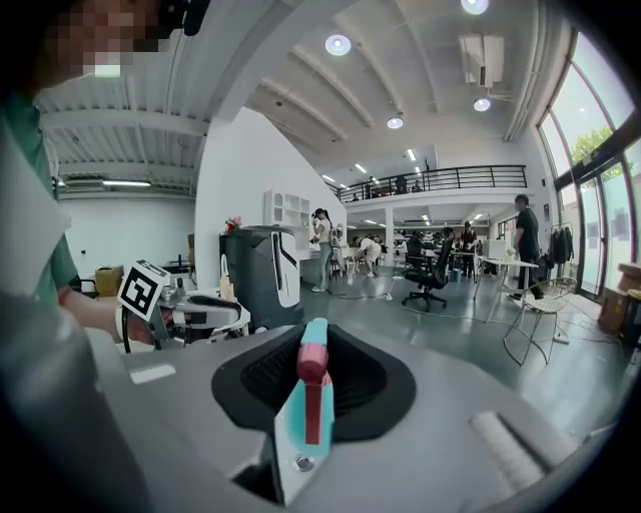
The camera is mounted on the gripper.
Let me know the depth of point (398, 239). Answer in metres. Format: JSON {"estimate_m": 5.25}
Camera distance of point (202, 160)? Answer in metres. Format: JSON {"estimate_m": 1.13}
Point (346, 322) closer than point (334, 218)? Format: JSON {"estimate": true}
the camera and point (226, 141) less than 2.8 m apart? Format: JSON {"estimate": true}
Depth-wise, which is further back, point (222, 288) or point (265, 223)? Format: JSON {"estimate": "point (265, 223)"}
